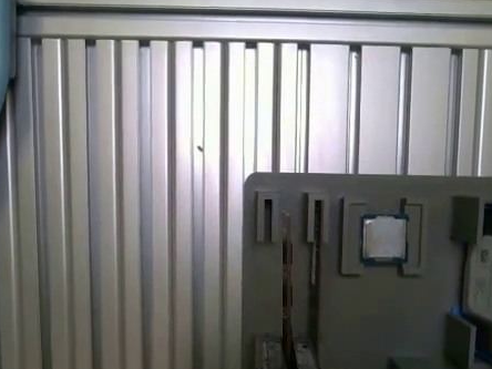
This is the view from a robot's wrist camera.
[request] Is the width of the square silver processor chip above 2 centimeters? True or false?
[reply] True
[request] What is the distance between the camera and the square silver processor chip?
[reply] 32 centimeters
